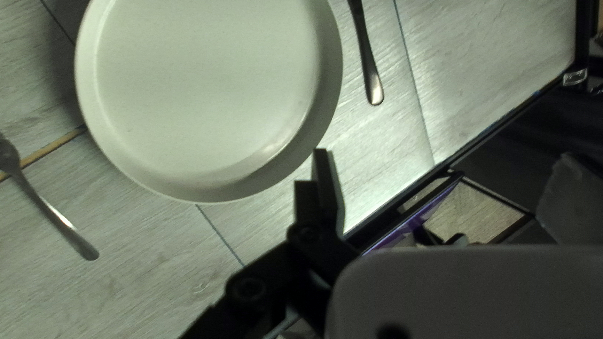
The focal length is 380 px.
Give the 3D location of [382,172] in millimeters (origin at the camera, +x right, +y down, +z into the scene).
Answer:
(111, 3, 519)

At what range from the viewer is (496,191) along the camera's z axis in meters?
1.651

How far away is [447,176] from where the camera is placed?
22.50 inches

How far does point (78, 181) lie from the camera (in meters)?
0.337

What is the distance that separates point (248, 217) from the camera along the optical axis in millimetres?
442

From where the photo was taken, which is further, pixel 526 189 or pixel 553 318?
pixel 526 189

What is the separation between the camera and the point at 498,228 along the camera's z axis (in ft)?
7.074

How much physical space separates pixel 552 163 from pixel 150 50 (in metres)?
1.473

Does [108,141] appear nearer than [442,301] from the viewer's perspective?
No

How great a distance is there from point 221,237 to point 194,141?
12.7 cm

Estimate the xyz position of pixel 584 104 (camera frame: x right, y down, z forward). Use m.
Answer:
(0.872, -0.201, 1.193)

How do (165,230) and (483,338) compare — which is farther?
(165,230)

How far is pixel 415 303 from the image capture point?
0.071m

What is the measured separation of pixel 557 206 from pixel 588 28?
0.605 m

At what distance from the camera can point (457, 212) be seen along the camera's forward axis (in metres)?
1.912

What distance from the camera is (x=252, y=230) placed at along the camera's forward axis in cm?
45.2

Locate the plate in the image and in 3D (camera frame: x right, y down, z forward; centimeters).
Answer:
[206,82], at (-9.2, -8.3, 35.6)

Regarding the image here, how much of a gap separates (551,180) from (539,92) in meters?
0.575
